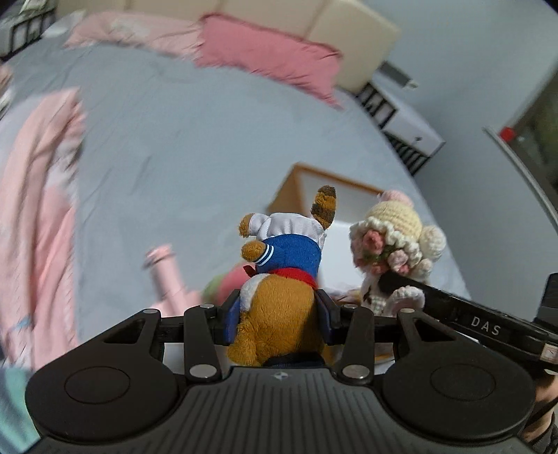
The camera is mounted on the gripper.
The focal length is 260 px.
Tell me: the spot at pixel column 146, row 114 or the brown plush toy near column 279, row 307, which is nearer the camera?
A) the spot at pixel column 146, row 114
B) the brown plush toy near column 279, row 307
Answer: B)
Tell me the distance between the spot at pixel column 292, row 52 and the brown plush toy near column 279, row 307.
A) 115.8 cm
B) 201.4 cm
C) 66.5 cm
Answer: A)
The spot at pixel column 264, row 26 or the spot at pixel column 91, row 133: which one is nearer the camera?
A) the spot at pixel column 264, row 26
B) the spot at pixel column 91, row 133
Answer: B)
